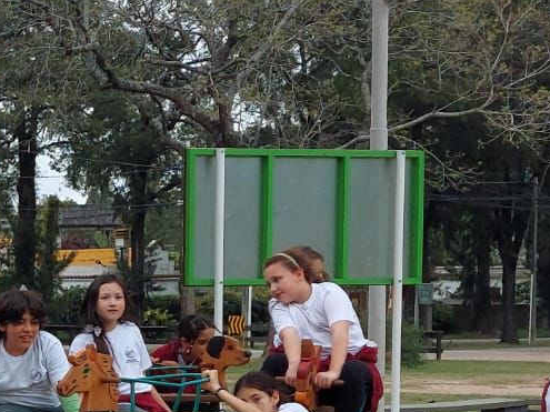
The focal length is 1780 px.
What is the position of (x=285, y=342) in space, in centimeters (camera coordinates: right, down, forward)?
(5, 73, 951)

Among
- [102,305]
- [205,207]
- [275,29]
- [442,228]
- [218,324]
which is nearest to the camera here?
[102,305]

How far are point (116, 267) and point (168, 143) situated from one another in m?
25.6

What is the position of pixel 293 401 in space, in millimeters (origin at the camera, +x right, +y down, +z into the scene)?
(88, 924, 8434)

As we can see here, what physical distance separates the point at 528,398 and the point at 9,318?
1840cm

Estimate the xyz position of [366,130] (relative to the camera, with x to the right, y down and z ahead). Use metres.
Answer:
(2.14, -1.79, 42.74)

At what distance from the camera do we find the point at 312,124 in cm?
3989

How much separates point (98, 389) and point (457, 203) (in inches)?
2416

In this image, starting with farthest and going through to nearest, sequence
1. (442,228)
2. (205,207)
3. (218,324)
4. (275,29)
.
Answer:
(442,228) > (275,29) > (205,207) > (218,324)

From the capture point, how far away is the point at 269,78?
3858cm

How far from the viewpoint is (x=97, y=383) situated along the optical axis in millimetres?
8193

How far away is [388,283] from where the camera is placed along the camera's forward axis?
15.5 metres

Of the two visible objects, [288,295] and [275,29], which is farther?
[275,29]

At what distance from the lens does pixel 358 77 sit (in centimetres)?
4528

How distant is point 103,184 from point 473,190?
17.7 m

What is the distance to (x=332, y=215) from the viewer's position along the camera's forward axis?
1528 cm

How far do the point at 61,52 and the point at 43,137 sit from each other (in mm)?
12094

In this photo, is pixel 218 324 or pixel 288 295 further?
pixel 218 324

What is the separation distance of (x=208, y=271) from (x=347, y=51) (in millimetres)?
28860

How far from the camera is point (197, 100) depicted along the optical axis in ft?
127

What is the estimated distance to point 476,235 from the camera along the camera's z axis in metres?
74.0

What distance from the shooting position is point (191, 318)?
10811mm

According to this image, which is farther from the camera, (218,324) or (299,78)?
(299,78)
